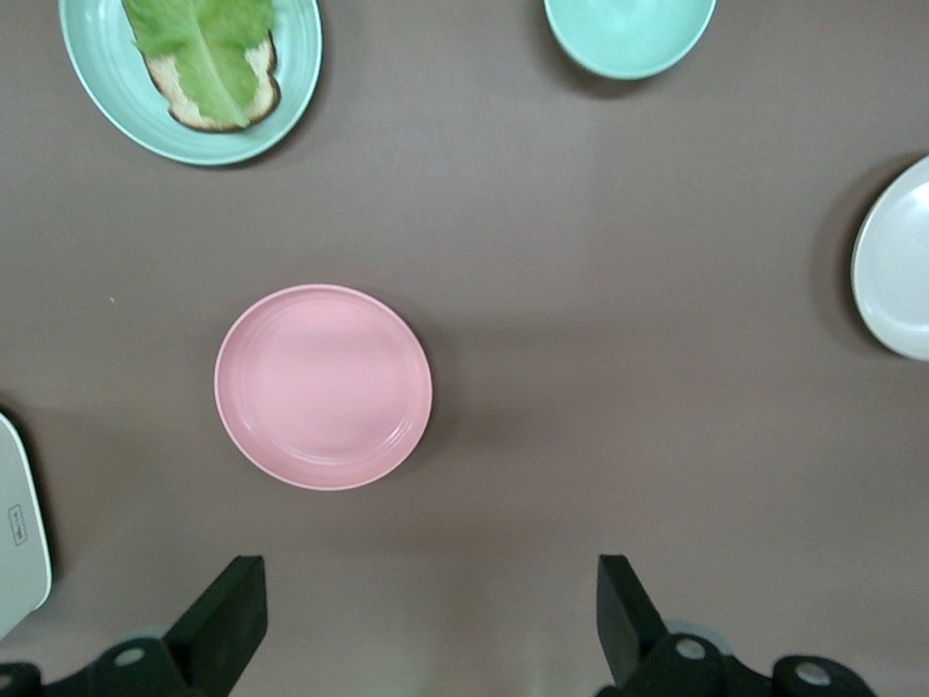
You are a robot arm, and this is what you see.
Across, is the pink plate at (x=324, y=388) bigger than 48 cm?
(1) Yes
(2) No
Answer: (2)
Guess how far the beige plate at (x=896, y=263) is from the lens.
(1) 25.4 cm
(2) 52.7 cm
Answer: (2)
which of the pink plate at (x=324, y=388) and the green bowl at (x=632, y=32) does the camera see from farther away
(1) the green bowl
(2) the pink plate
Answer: (2)
